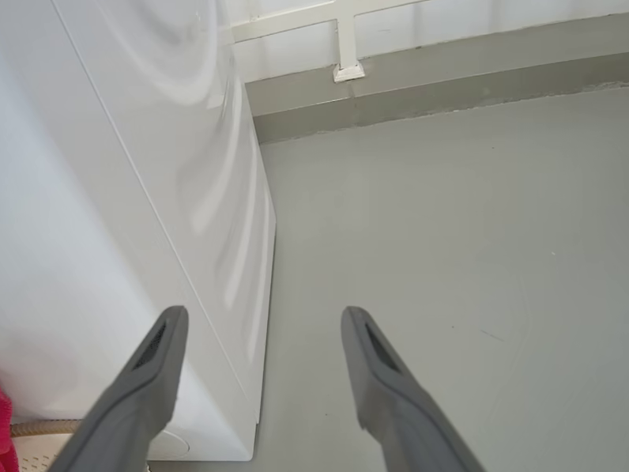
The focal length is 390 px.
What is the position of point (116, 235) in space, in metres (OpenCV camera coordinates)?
(-0.105, -0.001, 0.198)

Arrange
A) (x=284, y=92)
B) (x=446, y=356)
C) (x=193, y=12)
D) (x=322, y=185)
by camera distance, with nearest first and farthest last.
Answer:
(x=193, y=12), (x=446, y=356), (x=322, y=185), (x=284, y=92)

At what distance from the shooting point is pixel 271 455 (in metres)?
0.409

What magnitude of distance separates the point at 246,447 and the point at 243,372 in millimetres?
77

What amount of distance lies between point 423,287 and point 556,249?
18.8cm

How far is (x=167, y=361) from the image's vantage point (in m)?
0.081

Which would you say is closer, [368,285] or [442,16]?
[368,285]

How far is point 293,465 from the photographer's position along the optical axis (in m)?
0.397

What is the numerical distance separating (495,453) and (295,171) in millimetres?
691

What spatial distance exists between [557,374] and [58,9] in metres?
0.527

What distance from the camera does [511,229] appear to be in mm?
646

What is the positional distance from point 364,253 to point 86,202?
1.711 feet

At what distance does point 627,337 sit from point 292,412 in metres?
0.380

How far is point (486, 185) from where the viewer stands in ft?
2.465

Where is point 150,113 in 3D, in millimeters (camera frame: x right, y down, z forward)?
(-107, -80, 255)

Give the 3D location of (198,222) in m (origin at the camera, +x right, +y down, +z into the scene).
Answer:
(-0.096, -0.012, 0.321)

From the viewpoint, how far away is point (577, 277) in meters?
0.552

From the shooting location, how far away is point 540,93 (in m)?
0.989

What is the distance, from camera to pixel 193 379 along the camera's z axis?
0.935ft

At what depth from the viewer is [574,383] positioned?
0.432 metres

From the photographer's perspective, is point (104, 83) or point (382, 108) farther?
point (382, 108)

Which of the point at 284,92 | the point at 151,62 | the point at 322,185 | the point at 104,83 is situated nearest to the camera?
the point at 104,83

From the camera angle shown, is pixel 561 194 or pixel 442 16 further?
pixel 442 16
